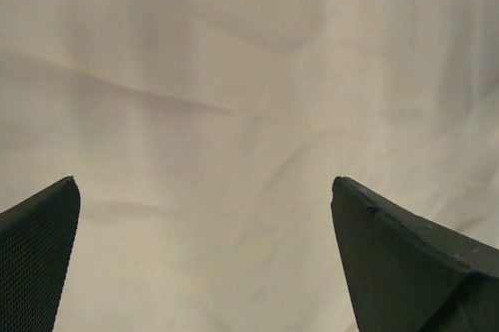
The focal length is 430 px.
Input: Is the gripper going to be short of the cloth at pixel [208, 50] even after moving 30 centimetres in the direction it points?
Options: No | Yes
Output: No
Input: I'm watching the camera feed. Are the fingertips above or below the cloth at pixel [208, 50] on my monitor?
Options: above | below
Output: below
